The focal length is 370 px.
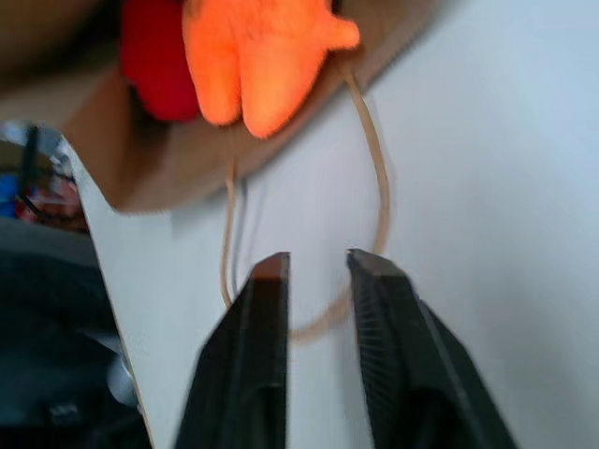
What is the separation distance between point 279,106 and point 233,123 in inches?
1.69

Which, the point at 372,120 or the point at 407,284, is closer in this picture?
the point at 407,284

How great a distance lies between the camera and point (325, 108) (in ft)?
0.570

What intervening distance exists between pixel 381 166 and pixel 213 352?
4.04 inches

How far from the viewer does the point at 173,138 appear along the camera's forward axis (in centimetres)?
21.9

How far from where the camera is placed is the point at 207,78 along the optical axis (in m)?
0.174

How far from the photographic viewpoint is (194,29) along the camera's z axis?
16.5 cm

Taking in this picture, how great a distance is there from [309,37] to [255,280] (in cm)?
11.4

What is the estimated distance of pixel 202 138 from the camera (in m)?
0.207

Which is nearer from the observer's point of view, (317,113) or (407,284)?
(407,284)

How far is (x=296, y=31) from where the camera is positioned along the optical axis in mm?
149

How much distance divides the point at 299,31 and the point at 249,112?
0.041 m

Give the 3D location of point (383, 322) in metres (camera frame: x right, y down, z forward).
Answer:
(0.017, 0.019, 0.070)

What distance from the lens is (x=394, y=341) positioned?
0.065 metres

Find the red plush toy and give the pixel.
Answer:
[153, 61]

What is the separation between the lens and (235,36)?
0.523 feet

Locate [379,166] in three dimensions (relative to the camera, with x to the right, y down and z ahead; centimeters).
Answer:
(3.3, -2.2, 14.5)

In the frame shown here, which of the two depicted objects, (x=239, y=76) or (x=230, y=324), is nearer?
(x=230, y=324)
